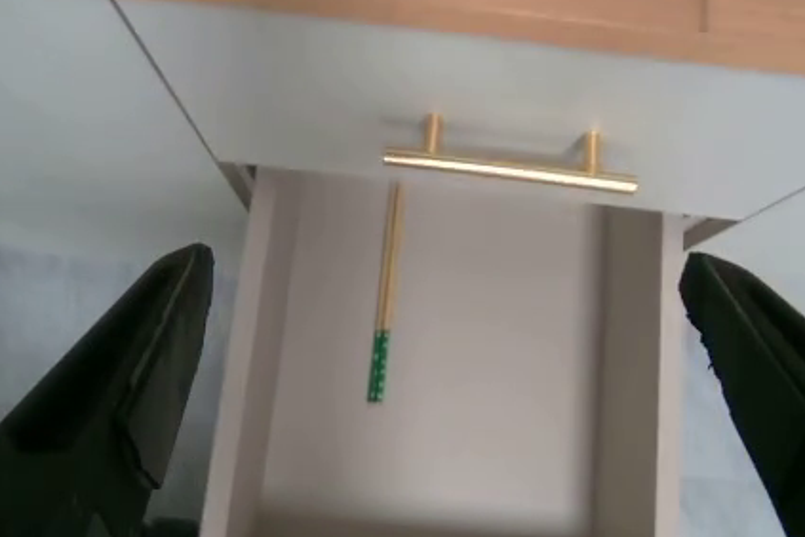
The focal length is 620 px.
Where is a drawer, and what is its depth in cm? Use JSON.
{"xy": [478, 494], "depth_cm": 57.8}
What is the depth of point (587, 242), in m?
0.607
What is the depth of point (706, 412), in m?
0.923
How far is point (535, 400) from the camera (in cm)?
58.3
